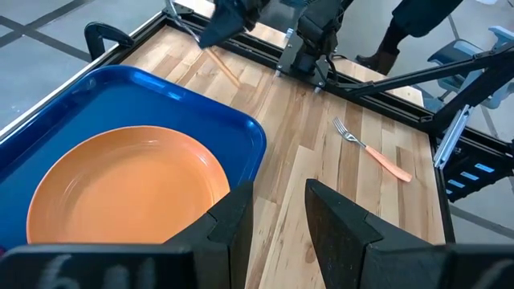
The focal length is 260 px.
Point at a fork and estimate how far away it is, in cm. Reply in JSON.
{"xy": [400, 173], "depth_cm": 54.9}
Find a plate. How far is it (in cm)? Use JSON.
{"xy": [129, 188], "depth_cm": 38.9}
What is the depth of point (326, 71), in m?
0.653
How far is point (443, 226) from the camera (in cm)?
50.7
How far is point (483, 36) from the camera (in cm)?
298.4
